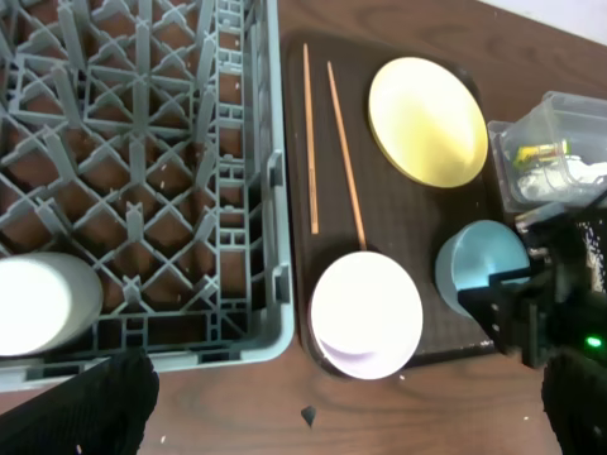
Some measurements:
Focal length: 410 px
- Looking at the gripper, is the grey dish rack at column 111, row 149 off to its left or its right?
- left
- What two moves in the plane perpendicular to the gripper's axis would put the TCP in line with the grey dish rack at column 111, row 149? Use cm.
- 20.9 cm left, 2.6 cm down
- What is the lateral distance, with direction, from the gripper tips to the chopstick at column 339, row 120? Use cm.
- 0.6 cm left
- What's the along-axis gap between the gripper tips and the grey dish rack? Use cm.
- 28.9 cm
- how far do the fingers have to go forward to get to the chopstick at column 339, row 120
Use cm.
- 42.6 cm
